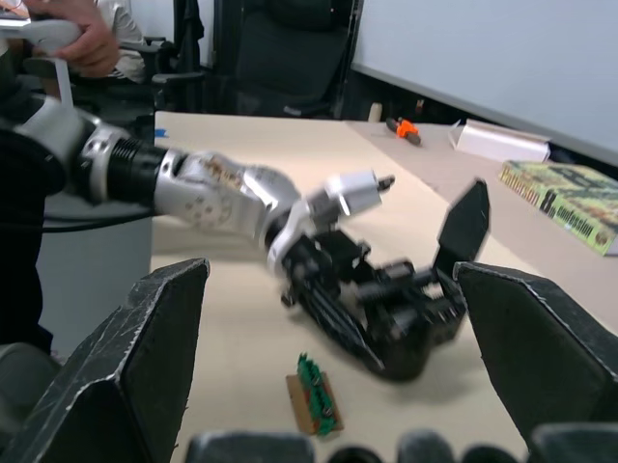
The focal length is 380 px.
i need the depth for the surface at x=299, y=353
I need it in centimeters.
Roughly 25.5 cm
I'd like the distance from the camera to the surface at x=575, y=383. I need it in centimeters.
Roughly 6.3 cm
What's the camera's distance to the surface at x=406, y=422 (centimeters)?
Roughly 22.2 cm
How far away does the surface at x=349, y=129 sit from the point where this was shot (centimeters)?
Roughly 78.2 cm
Depth estimate for the surface at x=261, y=287, please. I need it in centimeters.
Roughly 30.9 cm
How long would a straight line from the surface at x=151, y=365 to the surface at x=362, y=254 be (centimeters)?
Roughly 21.9 cm
Roughly how far is the surface at x=406, y=422 from the surface at x=299, y=353 in the actual scene (centimeters)?
Roughly 7.8 cm
So how far away from us is the surface at x=362, y=254 in this picture (centimeters)?
Roughly 27.4 cm
